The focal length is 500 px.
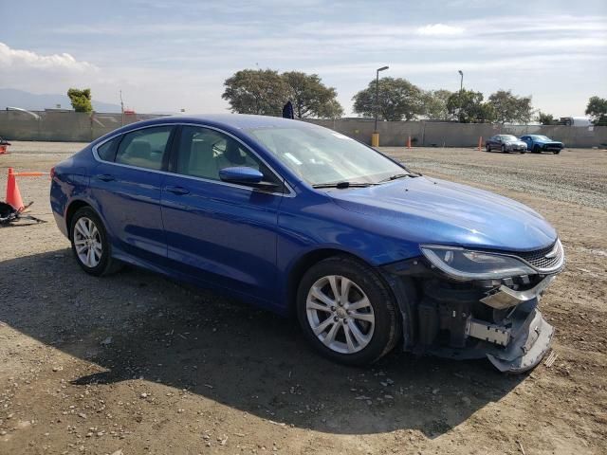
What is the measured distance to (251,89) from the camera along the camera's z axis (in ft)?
244

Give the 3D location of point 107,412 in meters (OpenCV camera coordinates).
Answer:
(-1.15, 1.08, 2.92)

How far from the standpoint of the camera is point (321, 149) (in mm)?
4277

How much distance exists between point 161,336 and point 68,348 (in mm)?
663

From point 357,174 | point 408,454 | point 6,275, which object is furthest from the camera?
point 6,275

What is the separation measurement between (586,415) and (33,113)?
3648 centimetres

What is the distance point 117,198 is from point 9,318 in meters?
1.38

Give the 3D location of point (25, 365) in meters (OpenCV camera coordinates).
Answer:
(-1.91, 0.95, 3.44)

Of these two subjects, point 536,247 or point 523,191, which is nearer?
point 536,247

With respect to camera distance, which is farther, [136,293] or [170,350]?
[136,293]

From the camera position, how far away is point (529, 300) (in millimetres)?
3342

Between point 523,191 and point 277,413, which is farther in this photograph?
point 523,191

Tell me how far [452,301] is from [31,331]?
10.5 feet

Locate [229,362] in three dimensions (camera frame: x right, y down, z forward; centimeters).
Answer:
(-52, 95, 352)

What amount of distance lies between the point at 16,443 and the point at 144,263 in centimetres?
216

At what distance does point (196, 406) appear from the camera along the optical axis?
3002 millimetres

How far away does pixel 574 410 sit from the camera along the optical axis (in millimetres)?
3000

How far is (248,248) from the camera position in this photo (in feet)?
12.4

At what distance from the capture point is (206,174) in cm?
414

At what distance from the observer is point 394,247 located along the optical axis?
310 centimetres

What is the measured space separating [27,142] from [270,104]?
48768mm

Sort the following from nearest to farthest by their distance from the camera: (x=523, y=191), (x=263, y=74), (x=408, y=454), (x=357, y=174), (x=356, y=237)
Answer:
(x=408, y=454) < (x=356, y=237) < (x=357, y=174) < (x=523, y=191) < (x=263, y=74)

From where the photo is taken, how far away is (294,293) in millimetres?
3648
